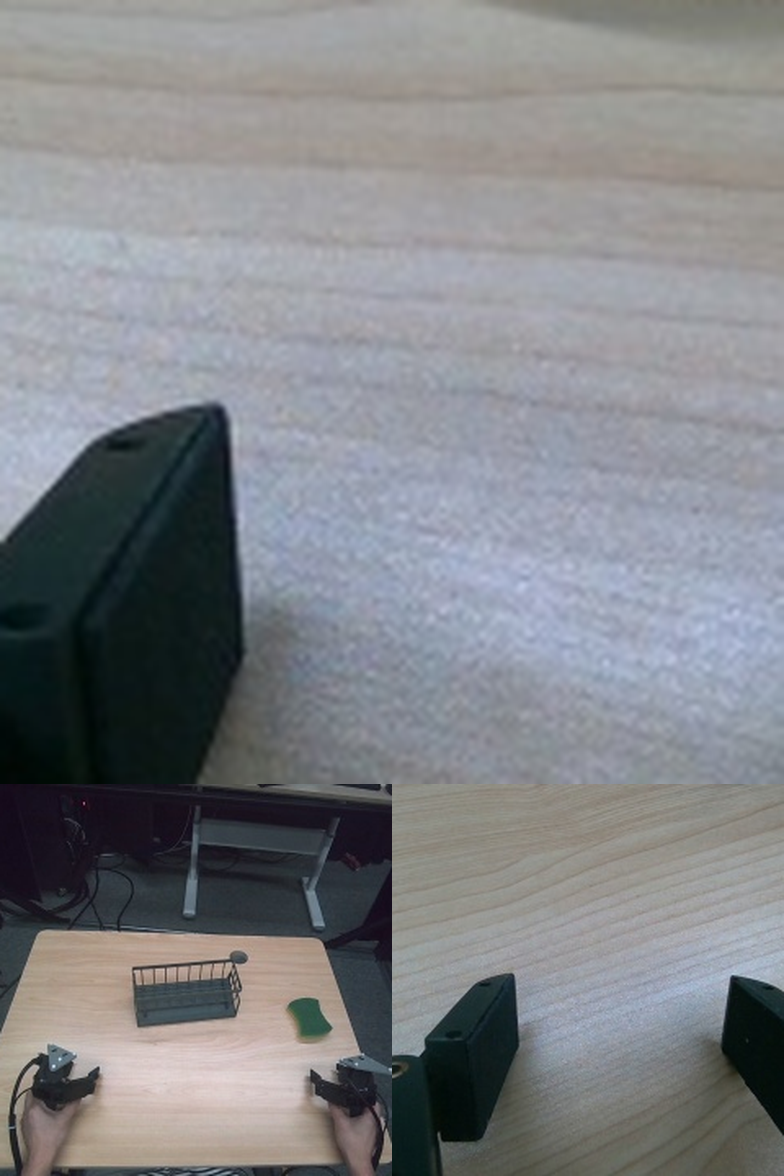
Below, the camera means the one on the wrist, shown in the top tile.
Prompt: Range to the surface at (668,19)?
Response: 14.8 centimetres

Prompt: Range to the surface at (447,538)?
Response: 11.5 centimetres

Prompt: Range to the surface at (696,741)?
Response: 10.3 centimetres

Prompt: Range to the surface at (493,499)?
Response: 11.7 centimetres

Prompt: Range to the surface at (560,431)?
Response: 12.0 centimetres

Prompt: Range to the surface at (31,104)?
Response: 14.6 centimetres

